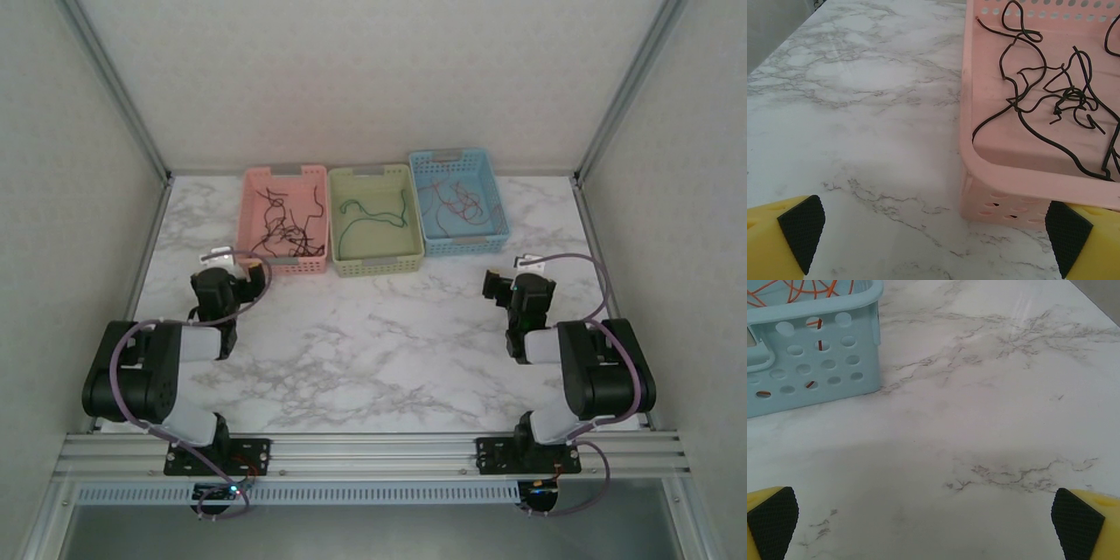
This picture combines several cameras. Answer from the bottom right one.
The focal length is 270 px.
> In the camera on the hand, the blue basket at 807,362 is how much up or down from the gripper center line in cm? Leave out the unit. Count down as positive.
-2.3
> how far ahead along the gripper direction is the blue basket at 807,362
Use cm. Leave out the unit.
8.0
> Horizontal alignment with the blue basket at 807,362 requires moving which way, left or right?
left
